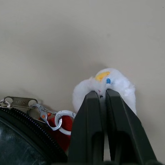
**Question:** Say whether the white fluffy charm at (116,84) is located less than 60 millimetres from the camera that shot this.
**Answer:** no

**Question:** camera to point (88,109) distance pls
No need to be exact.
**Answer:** Close to 7 centimetres.

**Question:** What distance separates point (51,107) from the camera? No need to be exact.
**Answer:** Its depth is about 13 centimetres.

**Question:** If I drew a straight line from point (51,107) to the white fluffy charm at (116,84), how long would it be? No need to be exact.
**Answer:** 6 centimetres

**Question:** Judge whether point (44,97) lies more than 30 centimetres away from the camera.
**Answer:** no

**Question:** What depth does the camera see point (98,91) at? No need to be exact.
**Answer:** Approximately 9 centimetres.

